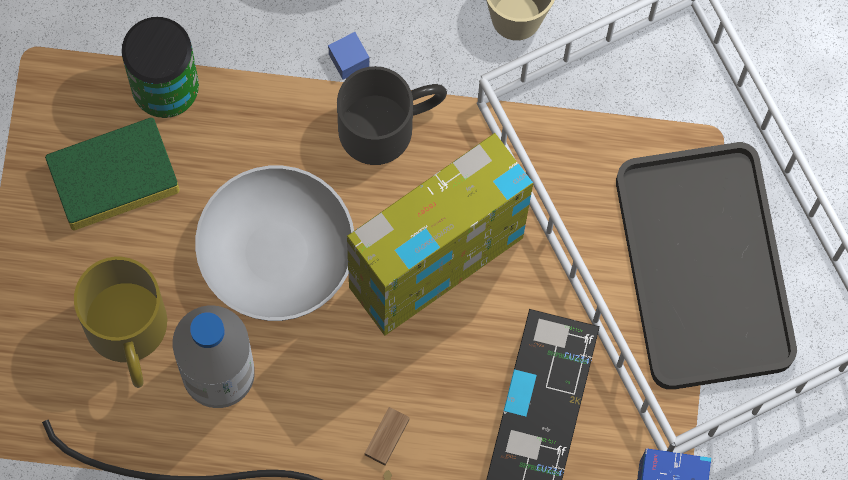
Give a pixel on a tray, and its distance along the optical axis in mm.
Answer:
[705,266], 2933 mm

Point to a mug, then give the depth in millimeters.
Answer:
(380, 113), 2965 millimeters

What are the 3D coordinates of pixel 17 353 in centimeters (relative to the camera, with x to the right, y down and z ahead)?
(-38.9, 10.9, 290.6)

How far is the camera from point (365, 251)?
107.22 inches

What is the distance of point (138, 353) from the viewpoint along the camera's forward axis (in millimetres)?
2880

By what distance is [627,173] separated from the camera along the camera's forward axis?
2955mm

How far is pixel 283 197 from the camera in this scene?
115.58 inches

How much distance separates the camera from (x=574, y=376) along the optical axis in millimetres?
2833

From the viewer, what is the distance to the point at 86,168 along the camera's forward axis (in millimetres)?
2916

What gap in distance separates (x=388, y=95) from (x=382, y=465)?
0.363 meters

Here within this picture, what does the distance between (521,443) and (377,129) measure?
35.6cm

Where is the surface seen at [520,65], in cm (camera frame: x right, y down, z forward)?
(9.2, -16.6, 290.0)

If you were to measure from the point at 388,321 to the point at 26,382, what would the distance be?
1.157ft

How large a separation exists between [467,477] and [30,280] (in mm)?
461

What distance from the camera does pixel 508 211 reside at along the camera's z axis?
9.120 feet

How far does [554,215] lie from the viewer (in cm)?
286.1
